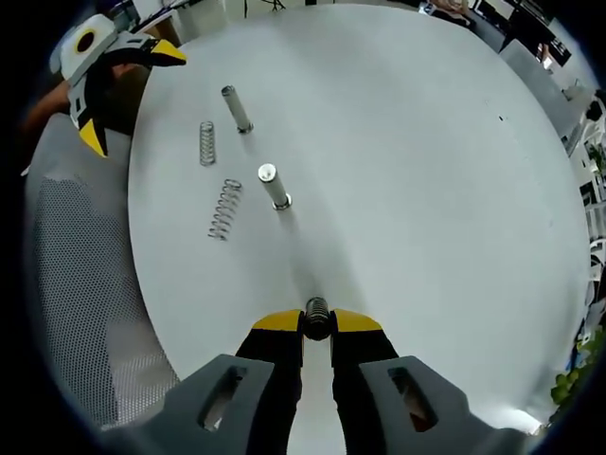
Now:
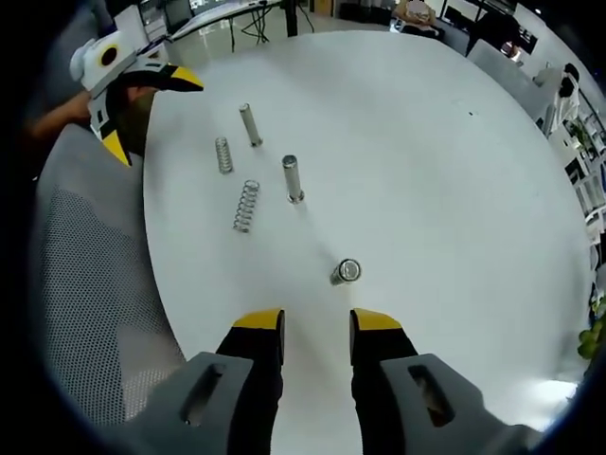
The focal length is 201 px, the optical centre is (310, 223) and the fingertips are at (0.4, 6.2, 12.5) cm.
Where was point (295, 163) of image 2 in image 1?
[276, 175]
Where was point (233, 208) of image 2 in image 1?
[211, 210]
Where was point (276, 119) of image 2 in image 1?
[272, 100]
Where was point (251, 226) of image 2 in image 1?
[228, 233]
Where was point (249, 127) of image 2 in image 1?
[235, 112]
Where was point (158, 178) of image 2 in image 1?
[143, 161]
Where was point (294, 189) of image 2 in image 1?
[279, 196]
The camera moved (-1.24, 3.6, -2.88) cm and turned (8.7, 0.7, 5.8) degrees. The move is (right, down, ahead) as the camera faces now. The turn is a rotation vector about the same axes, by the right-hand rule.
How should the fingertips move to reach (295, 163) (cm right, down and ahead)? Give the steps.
Match in image 1: (276, 175)
Lens distortion: small
Without the rotation = (276, 175) rotated by (-8.7, -0.7, -5.8) degrees = (271, 210)
Shift in y = 210 - 163 = 47 px
Pixels from centre = 210 - 223 = -13 px
Depth = (focal length × move down - pixels from centre × move ahead) / shift = (201 × 3.6 - (-13) × (-2.88)) / 47 = (723.6 - 37.44) / 47 = 686.16 / 47 = 14.6 cm
Right of the camera = (x - centre x) × depth / focal length = (295 - 310) × 14.6 / 201 = -1.1 cm
Down from the camera = (y - centre y) × depth / focal length = (163 - 223) × 14.6 / 201 = -4.4 cm
Offset = (right, down, depth) - fingertips = (-1.1, -4.4, 14.6) - (0.4, 6.2, 12.5) = (-1.5, -10.6, 2.1) cm
Would the fingertips close on that exact spot? no
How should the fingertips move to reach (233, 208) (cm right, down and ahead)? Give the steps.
Match in image 1: (211, 210)
Lens distortion: small
Without the rotation = (211, 210) rotated by (-8.7, -0.7, -5.8) degrees = (208, 251)
Shift in y = 251 - 208 = 43 px
Pixels from centre = 251 - 223 = 28 px
Depth = (focal length × move down - pixels from centre × move ahead) / shift = (201 × 3.6 - 28 × (-2.88)) / 43 = (723.6 - (-80.64)) / 43 = 804.24 / 43 = 18.7 cm
Right of the camera ≈ -7.6 cm
Down from the camera ≈ -1.5 cm
Offset = (right, down, depth) - fingertips = (-7.6, -1.5, 18.7) - (0.4, 6.2, 12.5) = (-8.0, -7.7, 6.2) cm
Would the fingertips close on that exact spot? no
